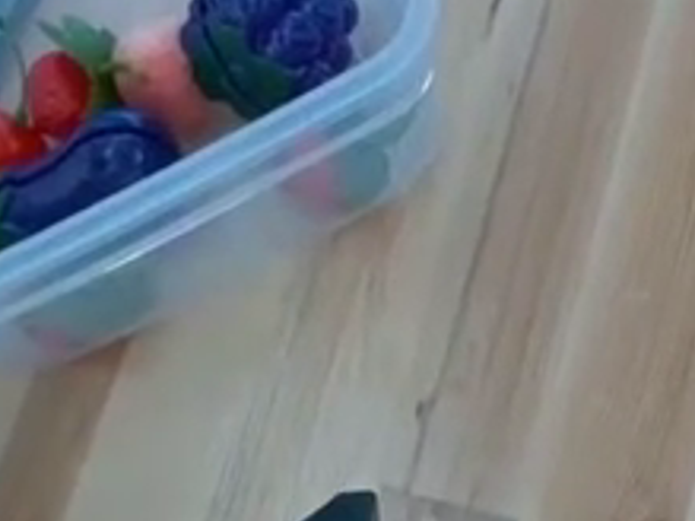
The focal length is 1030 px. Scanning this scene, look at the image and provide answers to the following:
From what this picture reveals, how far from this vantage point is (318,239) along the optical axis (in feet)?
1.052

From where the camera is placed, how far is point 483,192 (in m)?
0.314

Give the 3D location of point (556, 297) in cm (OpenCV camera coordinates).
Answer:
(6.1, 1.1, 29.6)

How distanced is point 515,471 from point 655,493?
39mm

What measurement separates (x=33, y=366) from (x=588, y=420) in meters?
0.170

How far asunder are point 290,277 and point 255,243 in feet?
0.068

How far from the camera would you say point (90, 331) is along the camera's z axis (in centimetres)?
30.1

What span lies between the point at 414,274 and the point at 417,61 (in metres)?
0.087

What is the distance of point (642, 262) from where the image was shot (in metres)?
0.292

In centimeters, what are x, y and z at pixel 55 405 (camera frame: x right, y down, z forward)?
(-8.9, 4.5, 32.5)

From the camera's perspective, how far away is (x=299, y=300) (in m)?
0.316

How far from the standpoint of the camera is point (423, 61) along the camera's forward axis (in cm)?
24.0

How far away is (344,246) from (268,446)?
0.214 ft

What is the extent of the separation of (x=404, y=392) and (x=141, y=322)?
0.083 meters

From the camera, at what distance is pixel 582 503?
0.892ft

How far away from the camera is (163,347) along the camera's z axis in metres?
0.322

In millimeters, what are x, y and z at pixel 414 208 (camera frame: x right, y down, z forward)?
(21, -15, 318)

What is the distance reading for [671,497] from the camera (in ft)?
0.873
